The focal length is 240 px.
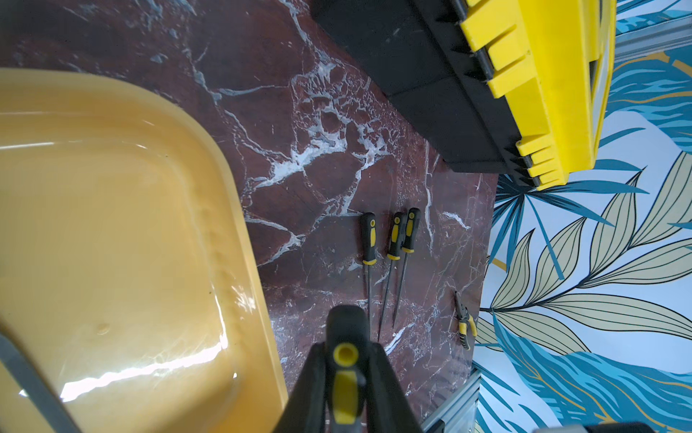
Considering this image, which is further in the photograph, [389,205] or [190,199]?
[389,205]

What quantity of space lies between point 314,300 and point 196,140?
193 millimetres

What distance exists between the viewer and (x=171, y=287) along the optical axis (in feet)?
0.57

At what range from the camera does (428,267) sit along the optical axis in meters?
0.42

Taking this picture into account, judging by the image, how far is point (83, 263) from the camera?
0.14m

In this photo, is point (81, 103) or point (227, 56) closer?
point (81, 103)

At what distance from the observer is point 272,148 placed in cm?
21.7

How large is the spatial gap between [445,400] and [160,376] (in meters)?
0.57

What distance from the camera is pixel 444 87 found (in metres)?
0.25

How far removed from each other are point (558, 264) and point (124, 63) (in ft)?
2.50

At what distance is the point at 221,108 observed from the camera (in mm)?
187

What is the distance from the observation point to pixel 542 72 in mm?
191

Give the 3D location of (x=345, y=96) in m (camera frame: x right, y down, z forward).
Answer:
(0.000, -0.121, 0.263)

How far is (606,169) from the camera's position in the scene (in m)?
0.49

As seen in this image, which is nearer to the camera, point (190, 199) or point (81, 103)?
point (81, 103)

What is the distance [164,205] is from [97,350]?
0.09 metres

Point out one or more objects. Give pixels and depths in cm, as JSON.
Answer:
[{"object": "storage box", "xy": [239, 210], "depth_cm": 13.9}]

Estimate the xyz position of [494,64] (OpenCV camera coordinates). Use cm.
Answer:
(10.9, -10.4, 17.8)
